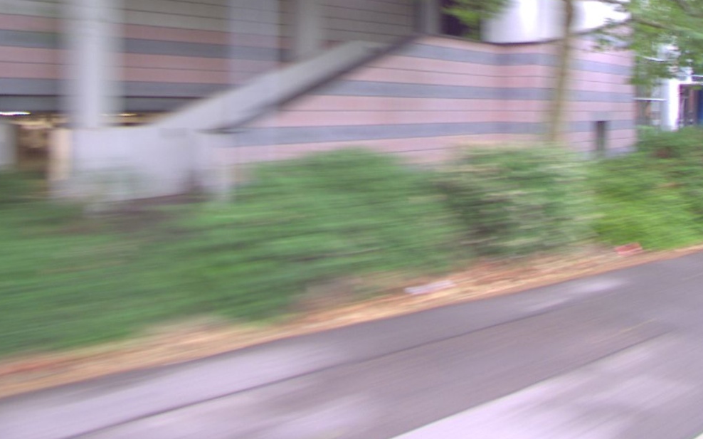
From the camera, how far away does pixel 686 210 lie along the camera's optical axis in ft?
28.5

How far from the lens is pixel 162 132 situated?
11522mm

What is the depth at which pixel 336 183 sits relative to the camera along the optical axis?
6.07 m

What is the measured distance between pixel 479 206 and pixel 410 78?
712 centimetres

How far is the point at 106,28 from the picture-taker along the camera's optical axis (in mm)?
12207

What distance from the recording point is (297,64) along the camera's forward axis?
13.7 metres

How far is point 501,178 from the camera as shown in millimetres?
6485

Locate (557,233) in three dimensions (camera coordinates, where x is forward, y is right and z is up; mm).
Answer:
(6848, 1975, -119)

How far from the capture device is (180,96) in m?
13.4

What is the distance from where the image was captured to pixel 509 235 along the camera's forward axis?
6.59m

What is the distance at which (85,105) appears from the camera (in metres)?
10.9

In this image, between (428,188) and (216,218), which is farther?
(428,188)

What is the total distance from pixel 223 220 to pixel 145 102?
29.8 feet

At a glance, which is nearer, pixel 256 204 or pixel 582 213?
pixel 256 204

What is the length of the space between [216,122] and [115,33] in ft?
7.94

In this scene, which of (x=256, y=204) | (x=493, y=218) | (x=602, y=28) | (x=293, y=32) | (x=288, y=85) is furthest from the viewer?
(x=602, y=28)

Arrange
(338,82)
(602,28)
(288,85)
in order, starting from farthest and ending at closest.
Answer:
(602,28) → (288,85) → (338,82)

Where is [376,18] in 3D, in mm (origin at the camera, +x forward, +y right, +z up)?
(16262, 607, 4561)

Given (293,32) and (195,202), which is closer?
(195,202)

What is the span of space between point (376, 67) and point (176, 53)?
12.6 feet

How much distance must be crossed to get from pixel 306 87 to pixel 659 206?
18.7ft

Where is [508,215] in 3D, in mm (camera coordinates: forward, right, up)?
(6599, 1455, 43)

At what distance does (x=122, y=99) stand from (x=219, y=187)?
848 centimetres
